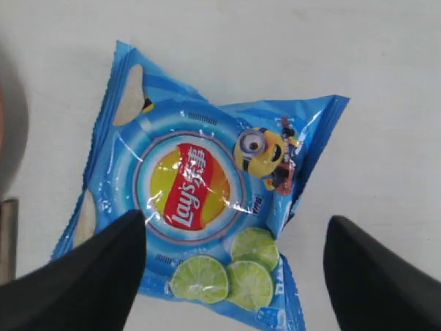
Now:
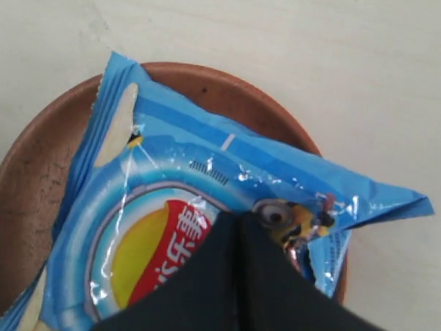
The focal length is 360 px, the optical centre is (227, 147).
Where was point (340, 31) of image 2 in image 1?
out of view
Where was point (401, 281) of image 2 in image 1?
[68, 114]
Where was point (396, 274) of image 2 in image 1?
[63, 110]
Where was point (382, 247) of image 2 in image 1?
[48, 91]
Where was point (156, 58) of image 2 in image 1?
out of view
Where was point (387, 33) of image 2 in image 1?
out of view
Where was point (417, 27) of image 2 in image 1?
out of view
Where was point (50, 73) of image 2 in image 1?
out of view
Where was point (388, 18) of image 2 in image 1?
out of view
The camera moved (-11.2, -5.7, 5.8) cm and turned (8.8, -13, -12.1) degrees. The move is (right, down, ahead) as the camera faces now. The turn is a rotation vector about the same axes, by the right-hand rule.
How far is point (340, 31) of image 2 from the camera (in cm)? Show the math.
In image 1: out of view, so can't triangulate
Estimated depth ≈ 17.0 cm
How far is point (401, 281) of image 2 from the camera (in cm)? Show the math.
In image 1: (68, 114)
Lens distortion: small
Corrected for the turn = (68, 114) rotated by (-8.8, 13, 12.1) degrees = (162, 148)
Parallax in x = 162 - 401 = -239 px
Pixels from centre = 162 - 227 = -65 px
Depth = (focal length × move right - pixels from centre × move ahead) / parallax = (360 × (-11.2) - (-65) × 5.8) / (-239) = (-4032 - (-377)) / (-239) = -3655 / (-239) = 15.3 cm
